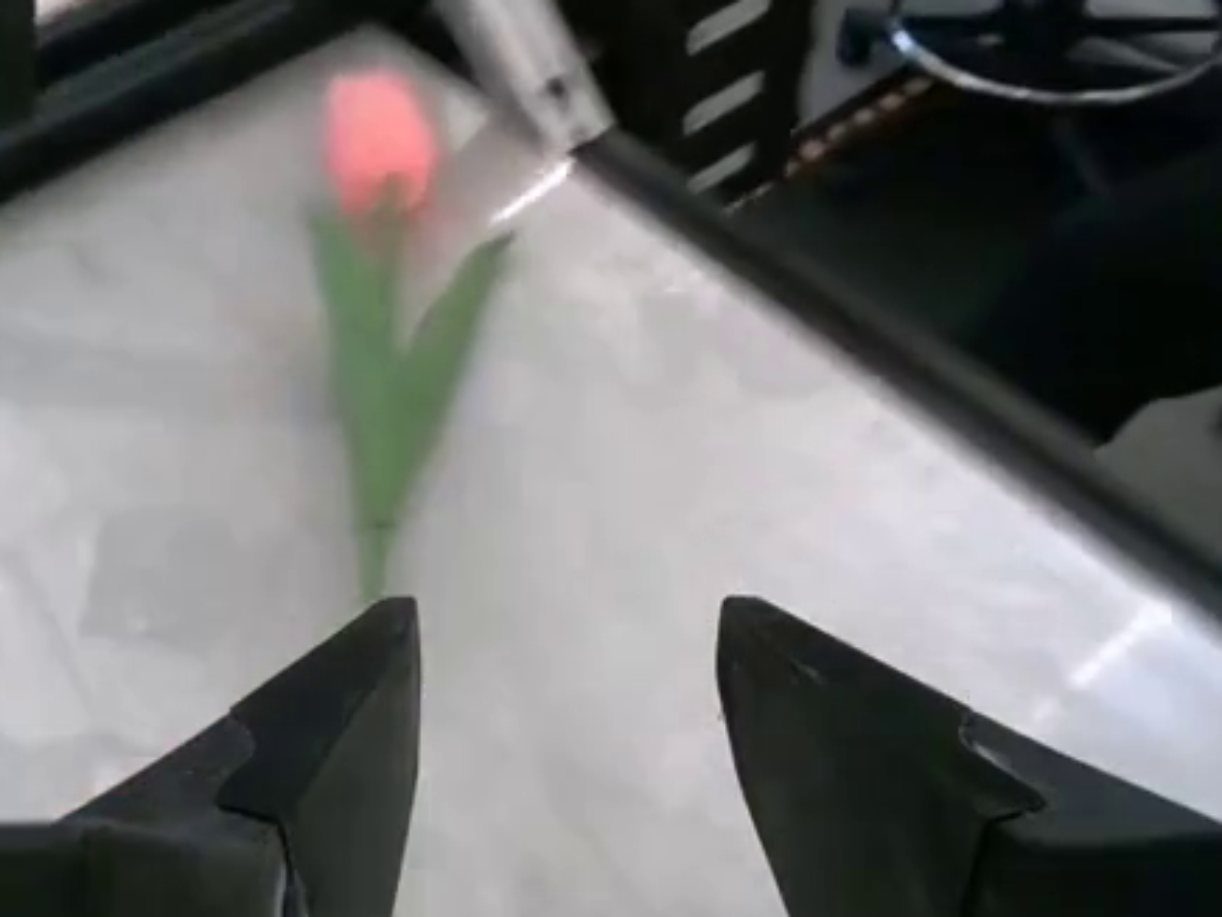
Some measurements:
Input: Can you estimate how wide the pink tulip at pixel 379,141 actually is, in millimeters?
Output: 32
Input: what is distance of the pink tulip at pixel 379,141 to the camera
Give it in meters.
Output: 0.249
